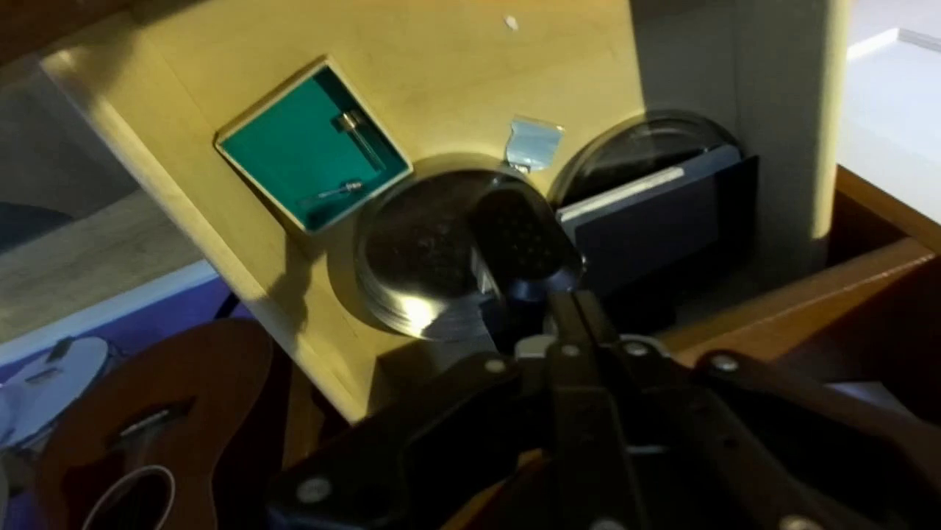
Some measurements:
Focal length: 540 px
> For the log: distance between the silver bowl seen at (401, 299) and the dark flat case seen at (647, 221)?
Roughly 16.3 cm.
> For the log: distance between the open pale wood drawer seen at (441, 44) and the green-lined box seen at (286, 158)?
Roughly 10.1 cm.
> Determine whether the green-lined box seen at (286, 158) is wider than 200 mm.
Nope
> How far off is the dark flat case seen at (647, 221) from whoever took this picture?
32.3 cm.
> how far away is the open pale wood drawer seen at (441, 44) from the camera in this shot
Maybe 27.6 cm.
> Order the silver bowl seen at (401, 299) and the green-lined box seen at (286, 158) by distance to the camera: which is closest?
The green-lined box is in front.
